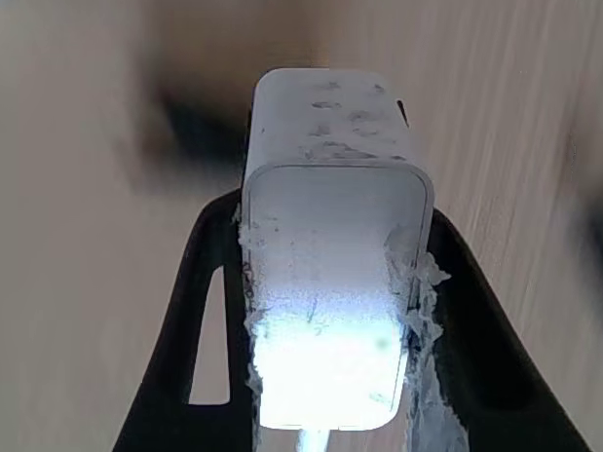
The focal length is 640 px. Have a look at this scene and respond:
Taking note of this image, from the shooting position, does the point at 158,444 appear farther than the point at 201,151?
No

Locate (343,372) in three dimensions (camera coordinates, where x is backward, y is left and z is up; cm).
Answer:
(-10.9, -0.7, -2.5)

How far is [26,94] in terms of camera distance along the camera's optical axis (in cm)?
20.7

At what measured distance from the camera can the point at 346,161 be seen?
98mm

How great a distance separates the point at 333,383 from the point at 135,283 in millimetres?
115

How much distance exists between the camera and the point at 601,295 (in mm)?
202

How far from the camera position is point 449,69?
8.13 inches

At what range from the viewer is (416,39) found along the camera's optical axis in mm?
207

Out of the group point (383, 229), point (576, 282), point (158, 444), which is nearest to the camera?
point (158, 444)

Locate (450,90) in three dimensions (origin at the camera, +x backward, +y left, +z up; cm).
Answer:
(-20.6, -4.7, 4.4)

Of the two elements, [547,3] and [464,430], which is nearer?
[464,430]

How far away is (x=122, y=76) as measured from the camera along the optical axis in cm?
20.8

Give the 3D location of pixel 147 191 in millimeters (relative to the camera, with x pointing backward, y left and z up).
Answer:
(-207, 52, 12)

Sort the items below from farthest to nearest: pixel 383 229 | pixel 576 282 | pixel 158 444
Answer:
pixel 576 282 → pixel 383 229 → pixel 158 444

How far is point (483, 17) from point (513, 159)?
4.7cm

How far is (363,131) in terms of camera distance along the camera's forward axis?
0.354ft

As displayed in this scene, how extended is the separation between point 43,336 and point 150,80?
0.09m

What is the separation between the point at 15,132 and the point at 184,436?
6.49 inches

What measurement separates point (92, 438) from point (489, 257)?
14.5cm

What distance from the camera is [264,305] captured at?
104mm

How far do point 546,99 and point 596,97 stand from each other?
0.01 meters

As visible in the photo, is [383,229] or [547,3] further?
[547,3]

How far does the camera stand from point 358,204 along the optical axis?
99 millimetres
